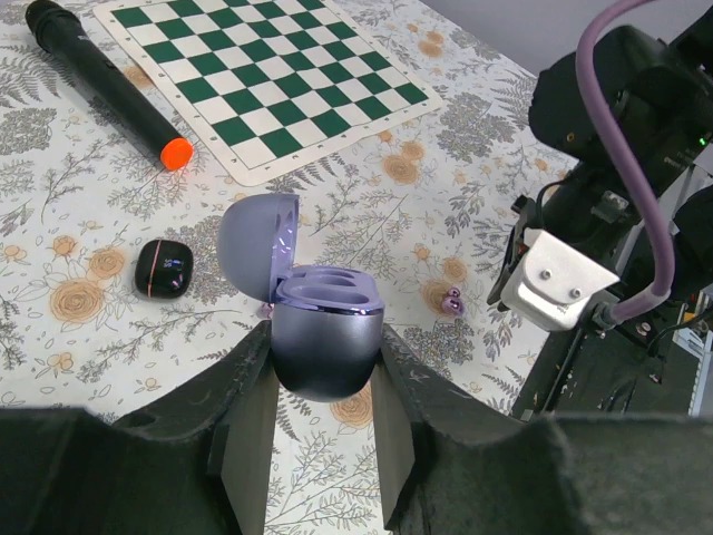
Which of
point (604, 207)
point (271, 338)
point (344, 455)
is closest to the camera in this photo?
point (271, 338)

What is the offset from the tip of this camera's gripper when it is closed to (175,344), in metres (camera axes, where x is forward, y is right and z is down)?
(0.227, -0.135, 0.042)

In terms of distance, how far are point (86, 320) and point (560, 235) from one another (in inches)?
14.32

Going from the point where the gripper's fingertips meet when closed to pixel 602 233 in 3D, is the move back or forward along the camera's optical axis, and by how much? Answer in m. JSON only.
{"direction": "forward", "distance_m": 0.189}

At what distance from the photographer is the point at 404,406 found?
8.5 cm

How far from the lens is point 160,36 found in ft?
1.888

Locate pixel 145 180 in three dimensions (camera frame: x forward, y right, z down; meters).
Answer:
(0.454, -0.205, -0.085)

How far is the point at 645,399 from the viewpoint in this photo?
18.92 inches

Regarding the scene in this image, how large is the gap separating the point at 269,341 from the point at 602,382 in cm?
45.4

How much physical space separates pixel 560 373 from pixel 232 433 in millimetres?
461

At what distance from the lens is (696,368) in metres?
0.524

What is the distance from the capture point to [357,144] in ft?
1.867

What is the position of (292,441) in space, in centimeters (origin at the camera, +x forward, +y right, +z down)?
(36.2, -4.9, 13.3)

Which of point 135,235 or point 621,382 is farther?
point 621,382

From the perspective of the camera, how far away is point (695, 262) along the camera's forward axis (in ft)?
1.649

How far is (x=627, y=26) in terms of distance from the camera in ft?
0.867

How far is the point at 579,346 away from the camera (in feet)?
1.634

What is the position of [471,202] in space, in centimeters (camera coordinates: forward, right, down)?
(57.3, 13.5, -7.7)

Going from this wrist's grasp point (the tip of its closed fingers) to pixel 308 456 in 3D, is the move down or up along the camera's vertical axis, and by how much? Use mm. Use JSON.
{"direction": "down", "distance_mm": 123}

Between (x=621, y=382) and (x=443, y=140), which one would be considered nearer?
(x=621, y=382)

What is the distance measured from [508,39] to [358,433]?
69.7cm

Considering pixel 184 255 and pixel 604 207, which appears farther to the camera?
pixel 184 255

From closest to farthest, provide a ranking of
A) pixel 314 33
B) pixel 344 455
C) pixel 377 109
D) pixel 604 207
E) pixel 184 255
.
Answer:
pixel 604 207, pixel 344 455, pixel 184 255, pixel 377 109, pixel 314 33

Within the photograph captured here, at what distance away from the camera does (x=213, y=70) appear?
567 millimetres

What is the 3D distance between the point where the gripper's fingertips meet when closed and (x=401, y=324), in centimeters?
30.7

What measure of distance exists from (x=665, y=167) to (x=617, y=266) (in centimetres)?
29.9

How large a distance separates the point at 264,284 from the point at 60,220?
381 millimetres
